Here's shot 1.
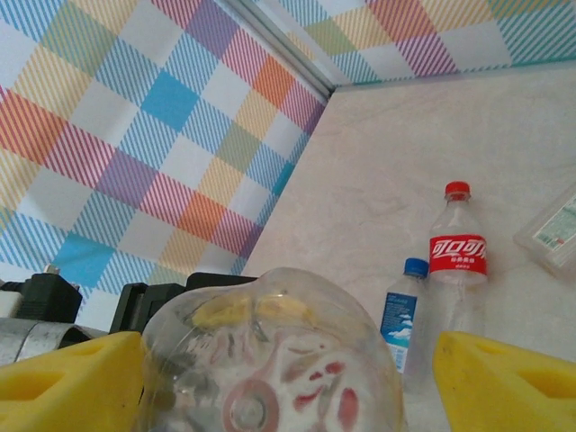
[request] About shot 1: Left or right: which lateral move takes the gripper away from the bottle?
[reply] left
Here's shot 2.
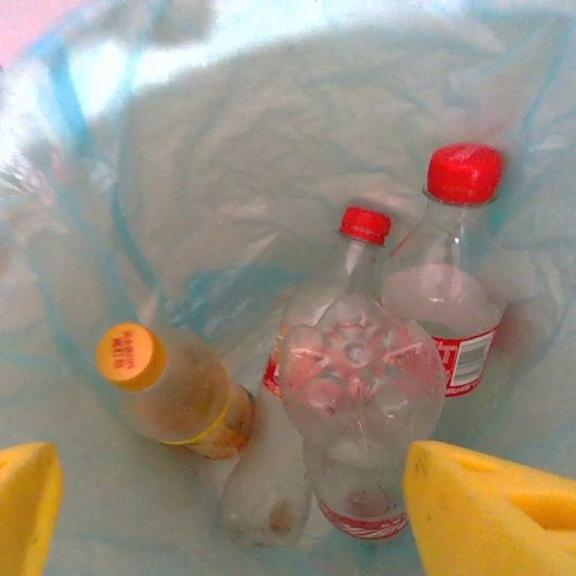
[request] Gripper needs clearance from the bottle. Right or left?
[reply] right
